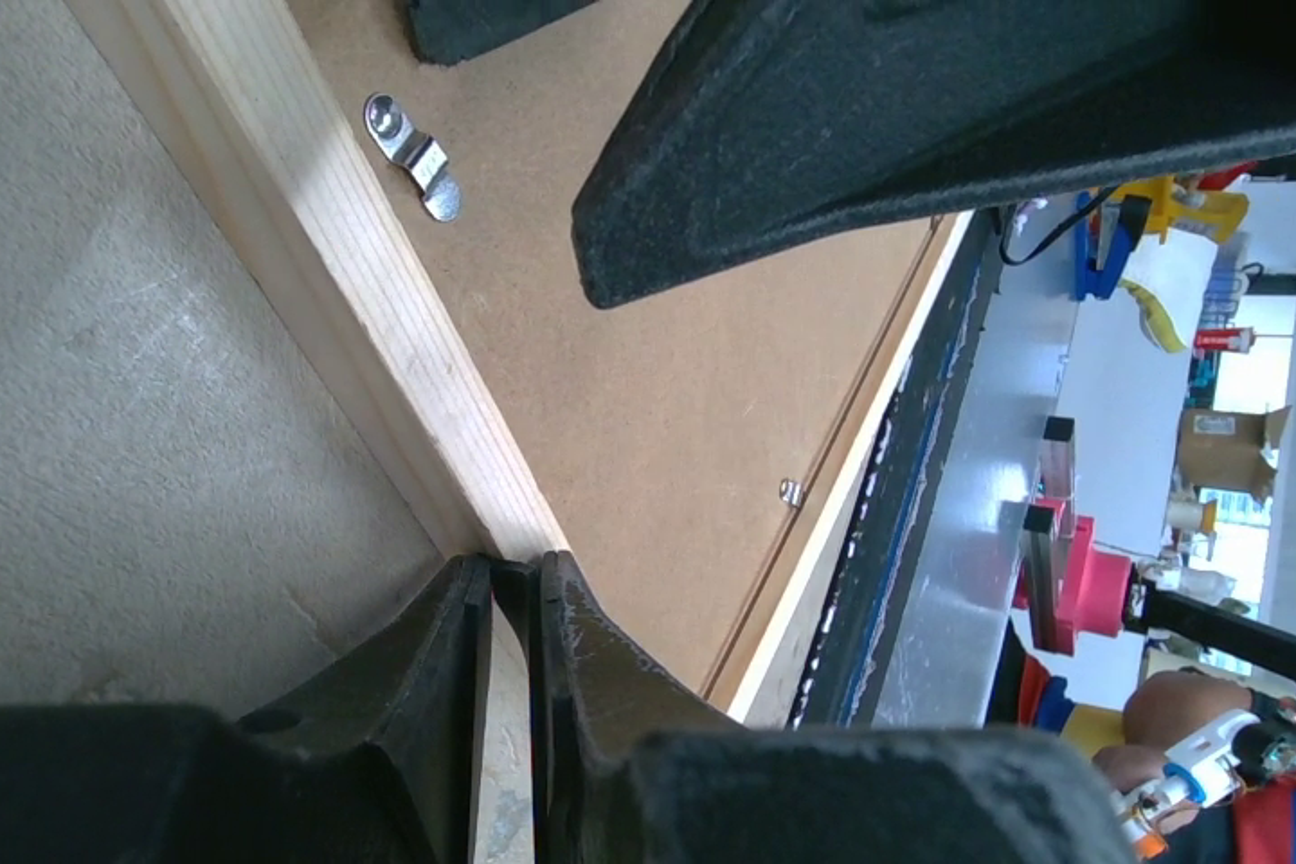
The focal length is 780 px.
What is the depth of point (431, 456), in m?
0.13
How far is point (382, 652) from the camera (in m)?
0.09
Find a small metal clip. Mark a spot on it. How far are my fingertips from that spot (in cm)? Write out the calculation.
Where the fingertips would meet: pixel (512, 570), depth: about 14.8 cm
Small metal clip: pixel (405, 144), depth: about 12.4 cm
Forward = object depth - fingertip depth = 12.4 - 14.8 = -2.4 cm
Right of the fingertips: about -1.6 cm
Down from the fingertips: about -7.2 cm
Total distance = sqrt(forward^2 + right^2 + down^2) = sqrt((-2.4)^2 + (-1.6)^2 + (-7.2)^2) = 7.8 cm
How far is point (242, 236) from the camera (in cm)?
10.9
